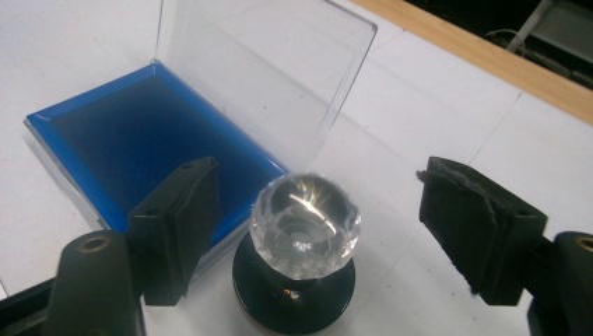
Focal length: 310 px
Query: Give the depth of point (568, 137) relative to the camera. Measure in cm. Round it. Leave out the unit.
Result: 23
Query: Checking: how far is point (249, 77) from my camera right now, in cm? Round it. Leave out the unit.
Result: 19
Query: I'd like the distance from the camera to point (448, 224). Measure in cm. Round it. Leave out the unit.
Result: 9
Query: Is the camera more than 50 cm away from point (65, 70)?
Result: No
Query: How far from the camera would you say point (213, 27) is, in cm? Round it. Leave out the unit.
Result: 18
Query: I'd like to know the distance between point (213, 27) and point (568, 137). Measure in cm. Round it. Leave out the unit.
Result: 27
